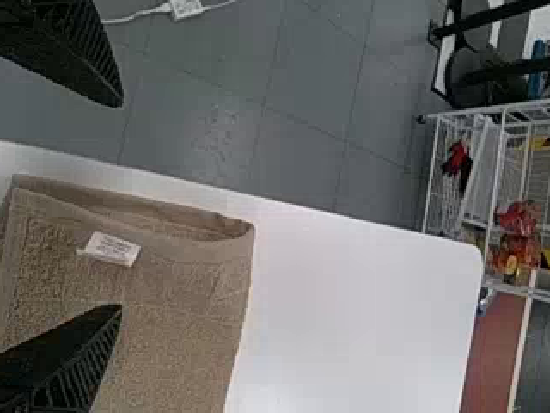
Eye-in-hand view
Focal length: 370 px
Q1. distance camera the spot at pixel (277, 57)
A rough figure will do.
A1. Roughly 128 cm.

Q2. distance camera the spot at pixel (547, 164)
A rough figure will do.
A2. Roughly 172 cm.

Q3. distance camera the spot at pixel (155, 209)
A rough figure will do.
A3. Roughly 26 cm.

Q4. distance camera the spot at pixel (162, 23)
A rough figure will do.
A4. Roughly 105 cm.

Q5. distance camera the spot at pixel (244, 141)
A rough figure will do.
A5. Roughly 123 cm.

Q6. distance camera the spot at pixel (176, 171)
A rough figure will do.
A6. Roughly 110 cm.

